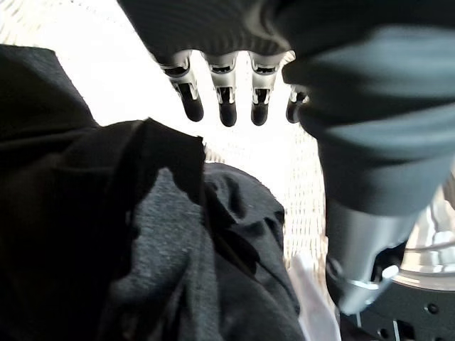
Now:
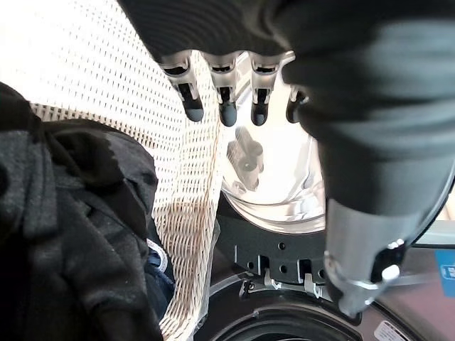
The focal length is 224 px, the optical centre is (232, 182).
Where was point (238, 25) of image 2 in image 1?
on the gripper
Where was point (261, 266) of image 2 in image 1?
[400, 335]
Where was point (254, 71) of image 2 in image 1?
on the gripper
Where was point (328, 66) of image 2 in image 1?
on the gripper
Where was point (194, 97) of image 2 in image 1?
on the gripper
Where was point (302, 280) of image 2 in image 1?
out of view
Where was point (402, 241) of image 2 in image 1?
on the gripper
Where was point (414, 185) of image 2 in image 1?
on the gripper
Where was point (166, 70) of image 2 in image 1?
on the gripper
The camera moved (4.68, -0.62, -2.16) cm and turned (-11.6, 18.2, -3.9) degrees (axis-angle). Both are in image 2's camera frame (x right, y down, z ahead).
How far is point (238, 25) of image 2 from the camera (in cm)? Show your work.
Match in image 1: it moves with the camera, so can't triangulate
Estimated depth ≈ 6.7 cm
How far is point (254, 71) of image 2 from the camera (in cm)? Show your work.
Match in image 1: it moves with the camera, so can't triangulate
Estimated depth ≈ 13.5 cm
